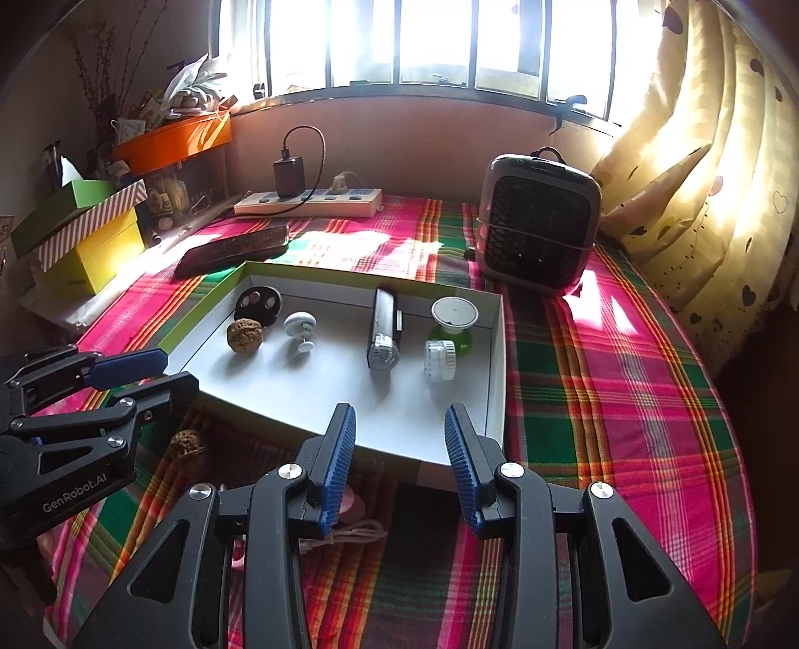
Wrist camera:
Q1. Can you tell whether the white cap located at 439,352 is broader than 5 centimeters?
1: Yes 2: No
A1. 2

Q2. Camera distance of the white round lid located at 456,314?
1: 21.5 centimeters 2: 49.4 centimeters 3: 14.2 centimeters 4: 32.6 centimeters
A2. 1

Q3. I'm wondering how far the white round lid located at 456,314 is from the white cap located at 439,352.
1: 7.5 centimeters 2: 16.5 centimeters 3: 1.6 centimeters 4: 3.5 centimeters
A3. 4

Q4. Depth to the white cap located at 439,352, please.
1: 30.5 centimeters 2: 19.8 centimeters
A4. 2

